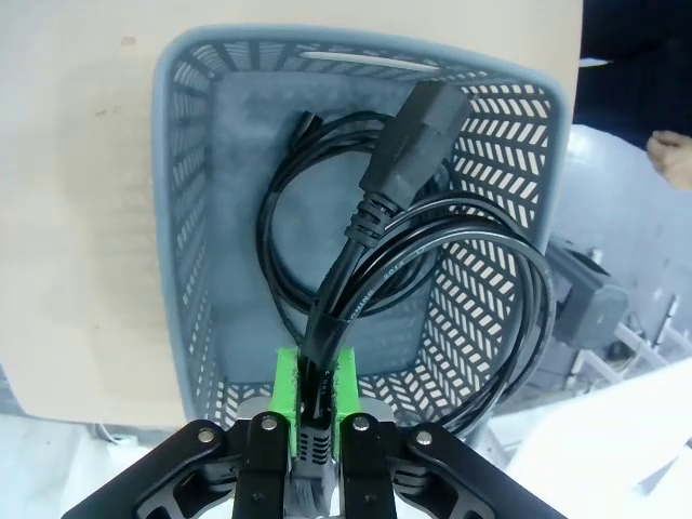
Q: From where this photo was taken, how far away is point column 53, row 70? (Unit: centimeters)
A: Roughly 21.7 cm
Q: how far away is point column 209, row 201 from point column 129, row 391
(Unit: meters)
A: Roughly 0.220 m
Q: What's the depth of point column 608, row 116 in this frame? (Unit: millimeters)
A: Roughly 617 mm
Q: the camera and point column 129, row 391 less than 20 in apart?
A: Yep
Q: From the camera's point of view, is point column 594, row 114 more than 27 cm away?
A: Yep
